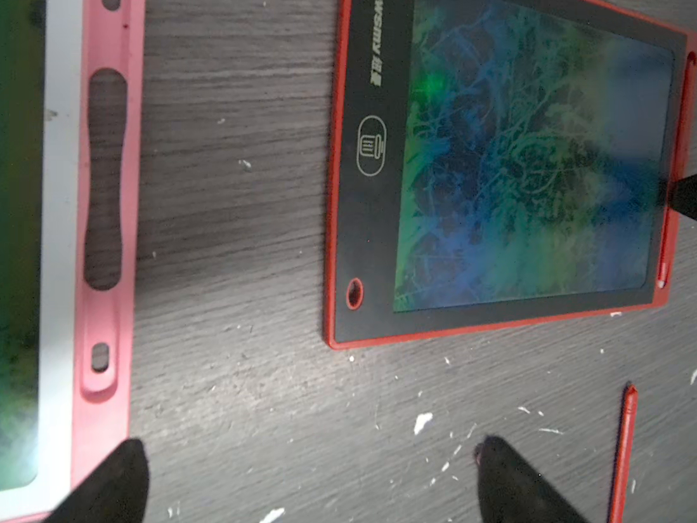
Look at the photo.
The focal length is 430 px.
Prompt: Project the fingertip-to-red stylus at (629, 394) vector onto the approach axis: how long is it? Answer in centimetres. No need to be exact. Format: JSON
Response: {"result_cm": 12}

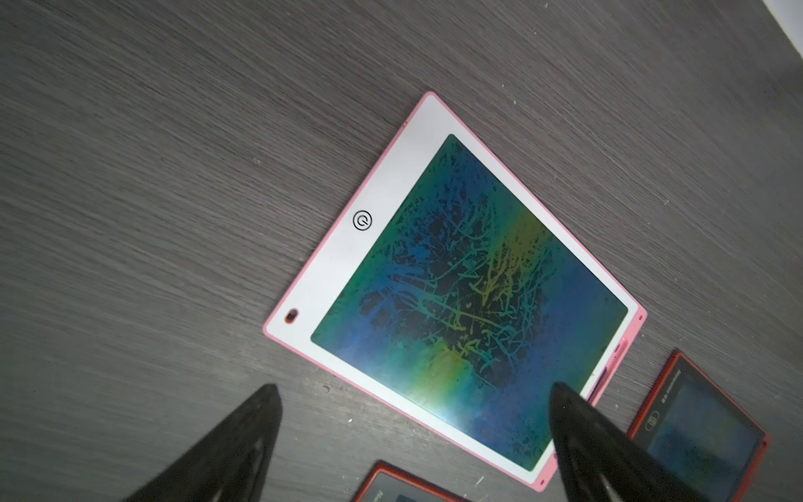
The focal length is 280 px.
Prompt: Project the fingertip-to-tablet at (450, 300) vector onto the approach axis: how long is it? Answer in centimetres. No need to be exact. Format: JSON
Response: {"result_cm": 11}

